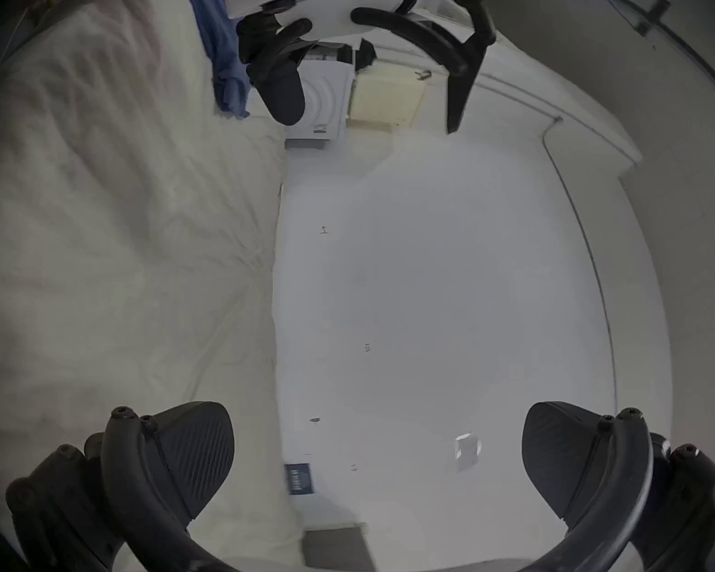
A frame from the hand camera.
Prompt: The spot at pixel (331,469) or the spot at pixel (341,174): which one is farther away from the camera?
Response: spot at pixel (341,174)

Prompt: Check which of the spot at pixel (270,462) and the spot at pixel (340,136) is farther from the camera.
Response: spot at pixel (340,136)

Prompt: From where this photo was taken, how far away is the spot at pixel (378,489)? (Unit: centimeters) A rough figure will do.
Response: 107

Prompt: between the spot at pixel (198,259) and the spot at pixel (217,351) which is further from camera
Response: spot at pixel (217,351)

